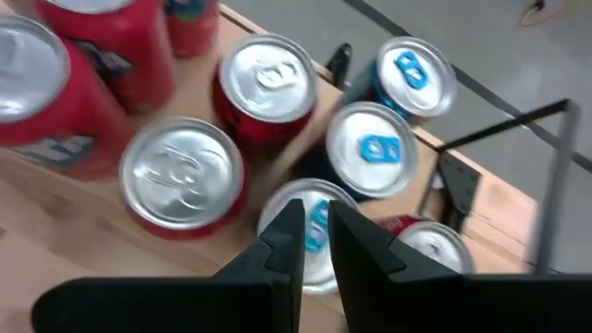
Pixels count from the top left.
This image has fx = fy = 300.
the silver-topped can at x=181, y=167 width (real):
5.6 centimetres
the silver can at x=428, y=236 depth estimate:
16.5 centimetres
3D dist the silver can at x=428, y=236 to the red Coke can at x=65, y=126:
19.8 centimetres
